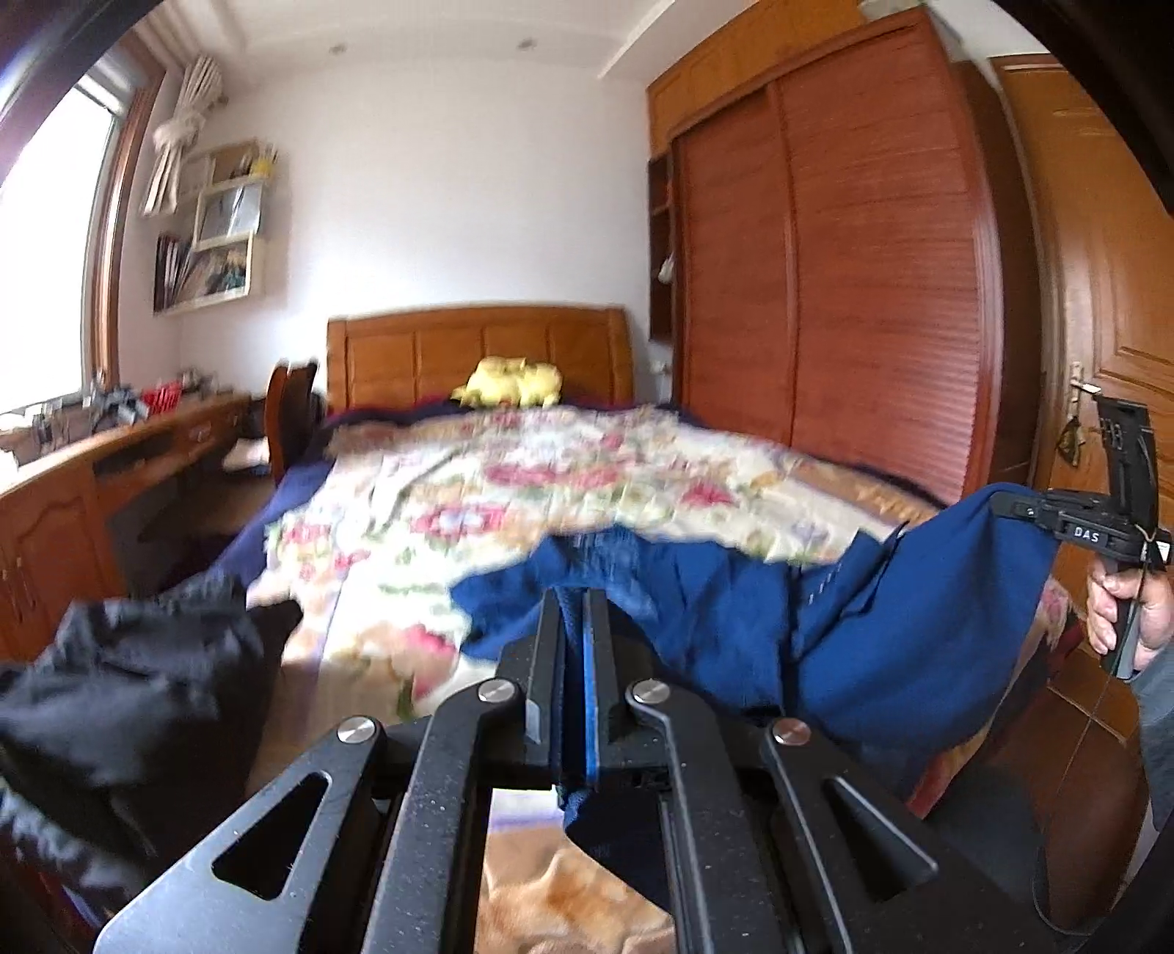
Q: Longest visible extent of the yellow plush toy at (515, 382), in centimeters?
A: Estimated 39.0 centimeters.
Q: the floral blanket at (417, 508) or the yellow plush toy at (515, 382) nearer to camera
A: The floral blanket is the nearer one.
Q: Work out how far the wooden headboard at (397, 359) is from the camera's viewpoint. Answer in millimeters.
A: 1827 millimeters, roughly.
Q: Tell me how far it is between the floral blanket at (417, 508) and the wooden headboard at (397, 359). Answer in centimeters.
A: About 118.9 centimeters apart.
